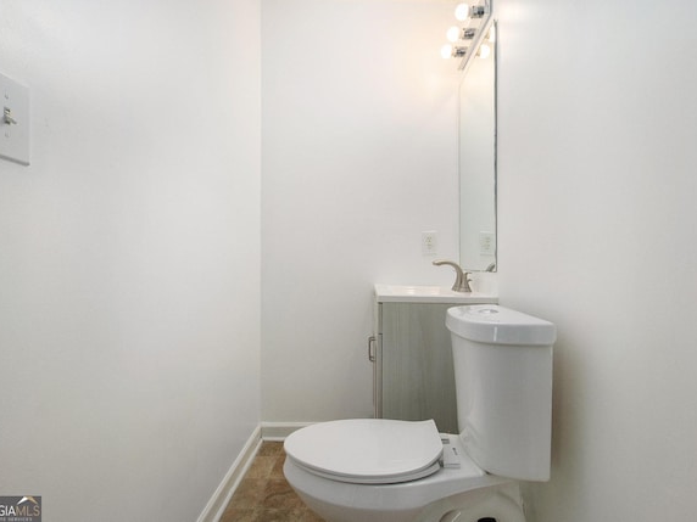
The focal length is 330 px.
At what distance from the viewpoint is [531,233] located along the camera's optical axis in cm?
103

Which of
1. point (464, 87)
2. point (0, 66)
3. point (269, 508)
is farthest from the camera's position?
point (464, 87)

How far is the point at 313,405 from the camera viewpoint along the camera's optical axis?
5.80 feet

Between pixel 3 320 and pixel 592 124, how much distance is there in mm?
1174

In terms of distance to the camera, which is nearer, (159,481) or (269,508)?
(159,481)

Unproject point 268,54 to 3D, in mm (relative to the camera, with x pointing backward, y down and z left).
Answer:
(-1785, -1125, 431)

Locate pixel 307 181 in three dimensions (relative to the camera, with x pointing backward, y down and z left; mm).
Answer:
(-1784, -431, 220)

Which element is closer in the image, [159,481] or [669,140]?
[669,140]

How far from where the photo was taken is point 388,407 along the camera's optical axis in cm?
126

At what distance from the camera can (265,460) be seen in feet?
5.22

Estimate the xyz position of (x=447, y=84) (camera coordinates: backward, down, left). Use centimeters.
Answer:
(-174, -95, -53)

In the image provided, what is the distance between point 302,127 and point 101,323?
4.68 feet

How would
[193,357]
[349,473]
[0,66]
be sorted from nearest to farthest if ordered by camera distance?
[0,66] → [349,473] → [193,357]

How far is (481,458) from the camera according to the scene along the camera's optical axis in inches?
32.5

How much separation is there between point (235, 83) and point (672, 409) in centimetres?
173

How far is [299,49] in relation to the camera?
178cm

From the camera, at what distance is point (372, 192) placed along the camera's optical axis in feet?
5.80

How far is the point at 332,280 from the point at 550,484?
120 cm

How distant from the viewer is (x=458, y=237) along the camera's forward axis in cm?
174

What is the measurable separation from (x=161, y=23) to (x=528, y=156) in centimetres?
113

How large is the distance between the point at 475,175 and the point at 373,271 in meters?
0.69

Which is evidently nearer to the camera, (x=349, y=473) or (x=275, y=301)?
(x=349, y=473)

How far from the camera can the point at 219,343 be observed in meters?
1.27
